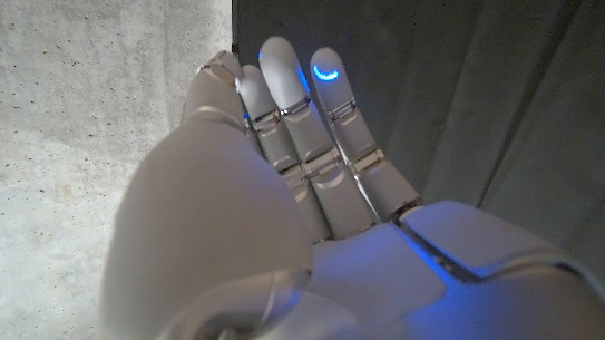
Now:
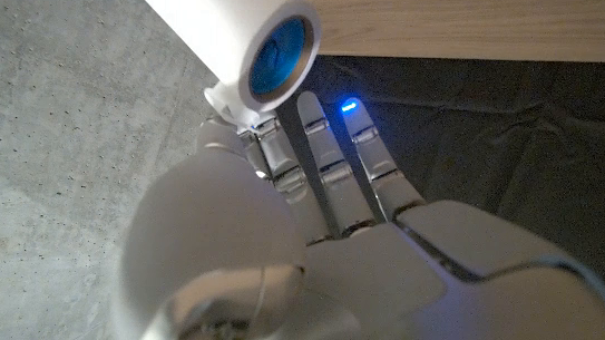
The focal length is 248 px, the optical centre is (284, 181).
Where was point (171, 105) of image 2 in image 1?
[158, 8]
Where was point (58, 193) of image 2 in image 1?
[90, 135]
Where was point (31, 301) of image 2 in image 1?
[111, 230]
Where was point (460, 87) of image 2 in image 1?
out of view
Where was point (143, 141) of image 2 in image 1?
[144, 60]
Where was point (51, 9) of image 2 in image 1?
out of view
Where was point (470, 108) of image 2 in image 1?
out of view
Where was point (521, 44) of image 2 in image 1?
out of view
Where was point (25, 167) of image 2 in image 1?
[49, 117]
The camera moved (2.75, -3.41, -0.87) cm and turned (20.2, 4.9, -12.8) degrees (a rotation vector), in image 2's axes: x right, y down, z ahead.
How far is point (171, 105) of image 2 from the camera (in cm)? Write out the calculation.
In image 1: (158, 8)
Lens distortion: small, but non-square pixels can throw off triangulation
Depth by eye: about 81.0 cm
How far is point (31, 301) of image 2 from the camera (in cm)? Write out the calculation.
In image 1: (111, 230)
Lens distortion: small, but non-square pixels can throw off triangulation
Depth by eye: about 73.5 cm
